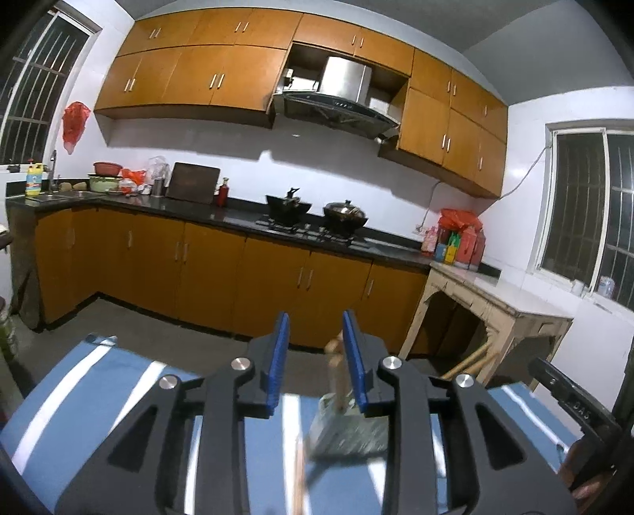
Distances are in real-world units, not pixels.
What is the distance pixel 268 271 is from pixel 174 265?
0.600m

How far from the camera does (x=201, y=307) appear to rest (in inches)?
55.79

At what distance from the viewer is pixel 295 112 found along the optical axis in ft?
5.184

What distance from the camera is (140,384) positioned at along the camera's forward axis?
300 millimetres

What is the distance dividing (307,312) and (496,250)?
5.534 feet

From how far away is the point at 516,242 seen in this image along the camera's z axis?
4.871 ft

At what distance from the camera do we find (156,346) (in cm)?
116.5

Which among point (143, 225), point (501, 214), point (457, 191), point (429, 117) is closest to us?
point (143, 225)

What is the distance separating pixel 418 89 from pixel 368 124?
1.756ft

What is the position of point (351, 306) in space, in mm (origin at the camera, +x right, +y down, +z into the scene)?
(221, 306, 1520)

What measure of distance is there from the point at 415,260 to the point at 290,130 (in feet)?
4.487

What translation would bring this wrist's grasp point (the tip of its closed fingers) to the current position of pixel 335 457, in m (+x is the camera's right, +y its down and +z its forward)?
(0.030, 0.266, 0.147)

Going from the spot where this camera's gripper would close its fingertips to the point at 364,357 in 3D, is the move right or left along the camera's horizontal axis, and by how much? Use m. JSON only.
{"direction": "right", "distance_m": 0.018}

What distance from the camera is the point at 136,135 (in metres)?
1.554

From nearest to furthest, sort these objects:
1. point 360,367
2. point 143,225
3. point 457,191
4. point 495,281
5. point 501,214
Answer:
point 360,367 → point 143,225 → point 495,281 → point 501,214 → point 457,191

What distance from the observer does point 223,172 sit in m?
1.757

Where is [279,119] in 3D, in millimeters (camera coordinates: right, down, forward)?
(-298, -1114, 1707)

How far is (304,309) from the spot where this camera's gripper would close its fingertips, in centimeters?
138.9

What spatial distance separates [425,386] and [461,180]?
2.137 meters

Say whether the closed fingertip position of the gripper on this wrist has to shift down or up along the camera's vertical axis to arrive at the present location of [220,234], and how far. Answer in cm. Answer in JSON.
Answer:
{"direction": "up", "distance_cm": 17.4}

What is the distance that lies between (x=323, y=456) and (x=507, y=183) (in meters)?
2.350

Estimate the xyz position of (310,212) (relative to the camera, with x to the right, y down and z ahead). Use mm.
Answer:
(-48, -368, 1907)

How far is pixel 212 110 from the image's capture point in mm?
1383

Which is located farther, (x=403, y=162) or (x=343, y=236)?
(x=403, y=162)

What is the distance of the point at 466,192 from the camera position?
2.020m

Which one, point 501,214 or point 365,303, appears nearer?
point 365,303
